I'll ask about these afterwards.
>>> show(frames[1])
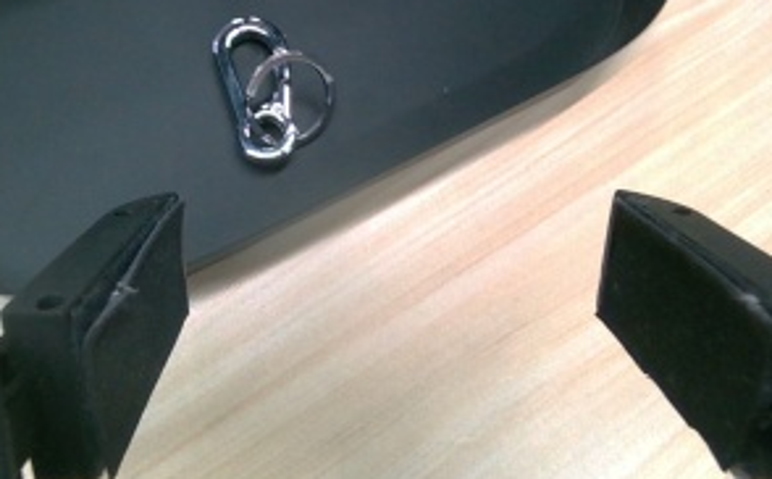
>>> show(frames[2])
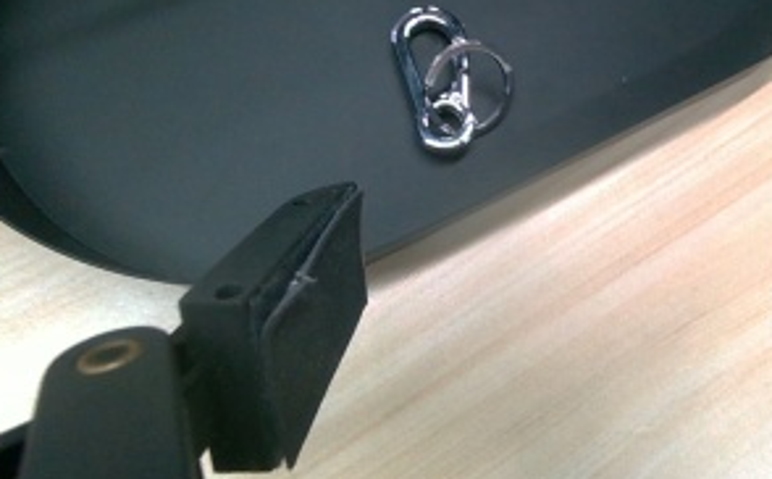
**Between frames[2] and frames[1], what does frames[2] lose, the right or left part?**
Right.

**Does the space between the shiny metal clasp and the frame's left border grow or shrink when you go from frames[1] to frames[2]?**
Grow.

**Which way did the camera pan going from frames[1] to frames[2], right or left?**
Left.

